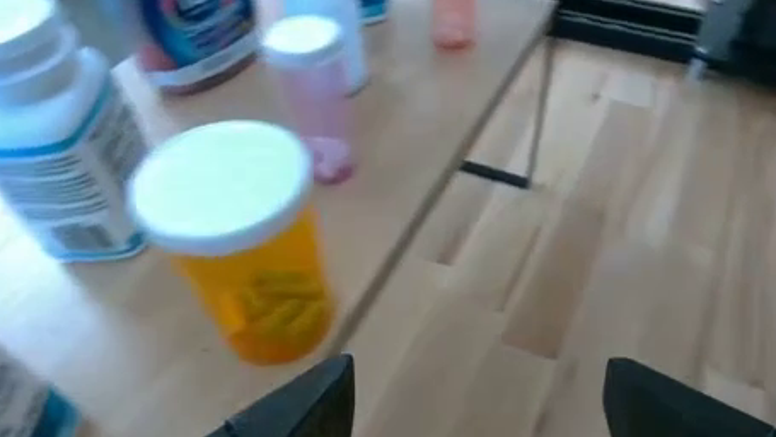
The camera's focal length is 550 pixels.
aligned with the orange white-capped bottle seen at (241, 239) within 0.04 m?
No.
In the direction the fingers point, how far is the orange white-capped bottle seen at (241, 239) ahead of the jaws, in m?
0.032 m.
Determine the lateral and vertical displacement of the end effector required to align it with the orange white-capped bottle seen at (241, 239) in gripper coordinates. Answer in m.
Left by 0.058 m, then up by 0.021 m.
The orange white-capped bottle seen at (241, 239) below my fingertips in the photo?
No.
